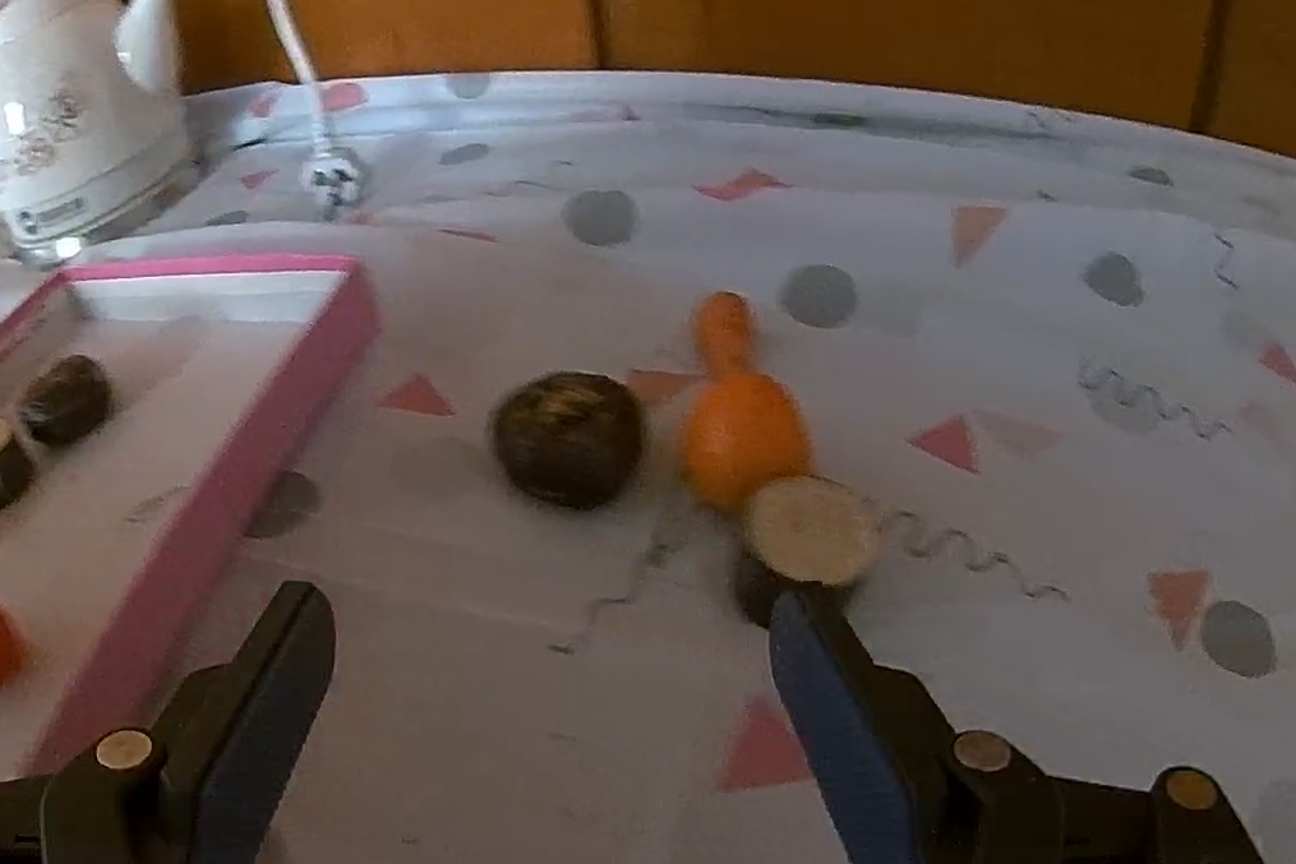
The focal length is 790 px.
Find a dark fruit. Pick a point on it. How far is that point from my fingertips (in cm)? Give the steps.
Where the fingertips would meet: pixel (554, 595), depth ≈ 12.9 cm
Dark fruit: pixel (568, 440), depth ≈ 22.5 cm
Forward = object depth - fingertip depth = 22.5 - 12.9 = 9.6 cm
Right of the fingertips ≈ 0.5 cm
Down from the fingertips ≈ -1.9 cm
Distance = √(forward² + right² + down²) = √(9.6² + 0.5² + (-1.9)²) = 9.8 cm
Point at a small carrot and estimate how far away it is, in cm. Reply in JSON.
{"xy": [720, 329], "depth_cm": 27.0}
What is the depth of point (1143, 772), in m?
0.135
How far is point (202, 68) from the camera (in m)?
0.537
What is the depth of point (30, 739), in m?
0.172
